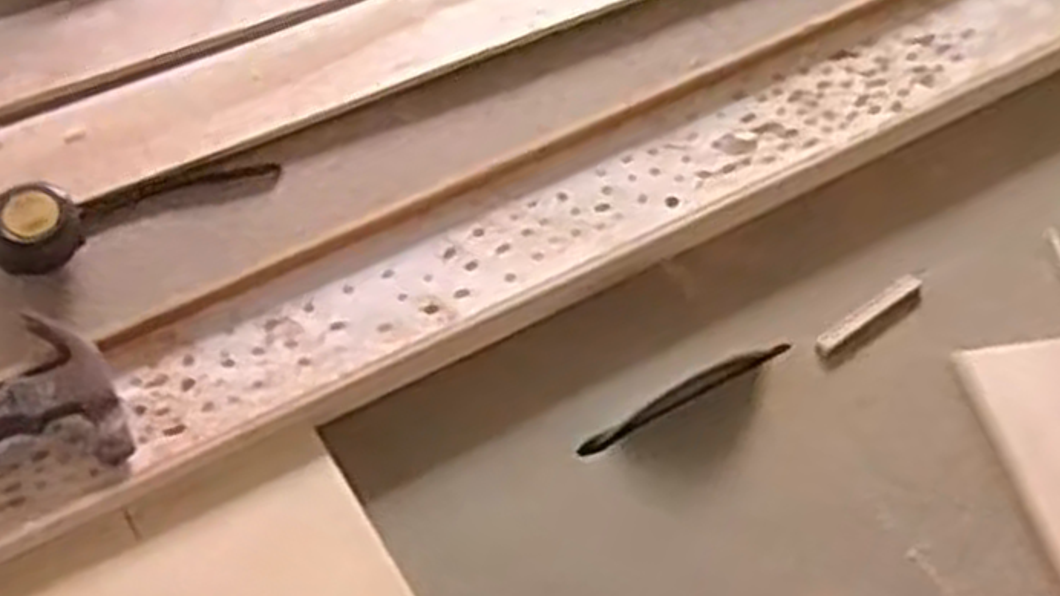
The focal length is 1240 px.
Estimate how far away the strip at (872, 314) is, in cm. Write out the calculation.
Opposite edges: (816, 352), (920, 277)
True span ≈ 8.3 cm
Span in pixels = √((920 − 816)² + (352 − 277)²) = 128 px
Depth = focal length × true span / span in pixels = 1240 × 8.3 / 128 = 80.4 cm
